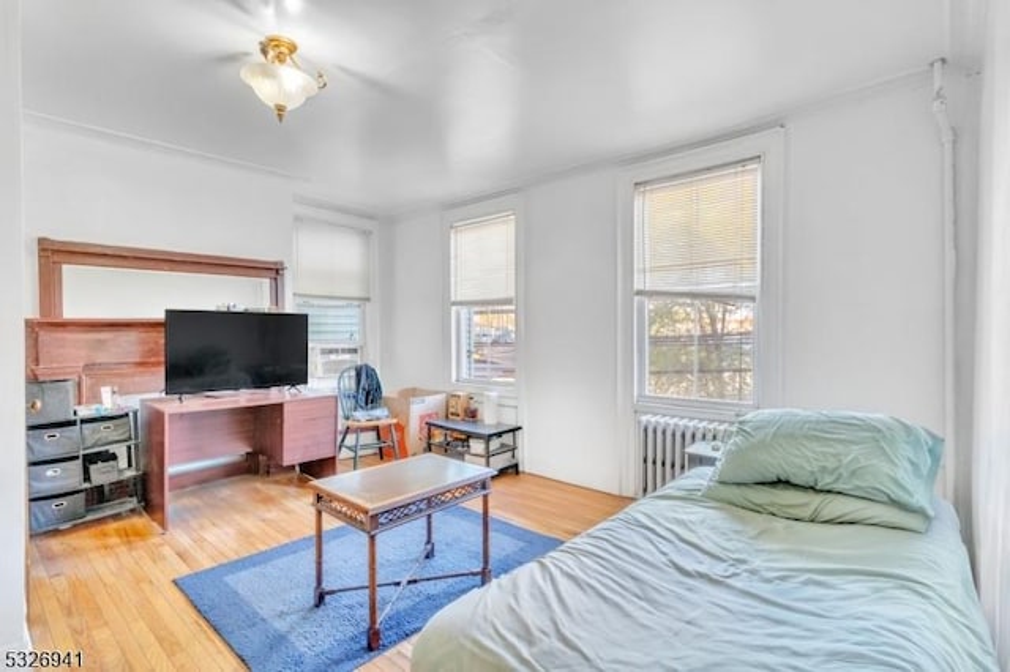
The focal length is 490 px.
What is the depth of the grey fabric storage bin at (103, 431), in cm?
316.4
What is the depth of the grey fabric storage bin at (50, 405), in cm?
292.8
